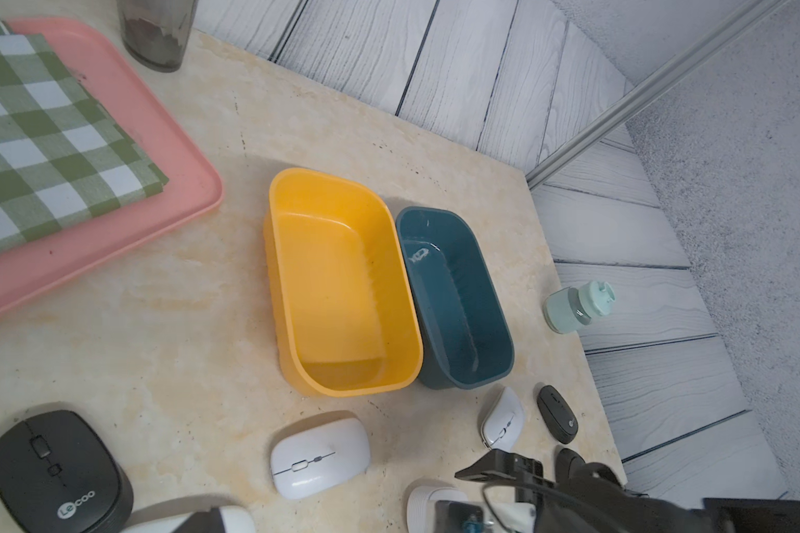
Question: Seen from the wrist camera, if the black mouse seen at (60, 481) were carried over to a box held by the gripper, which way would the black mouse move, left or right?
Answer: right

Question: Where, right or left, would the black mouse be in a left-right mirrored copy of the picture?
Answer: right

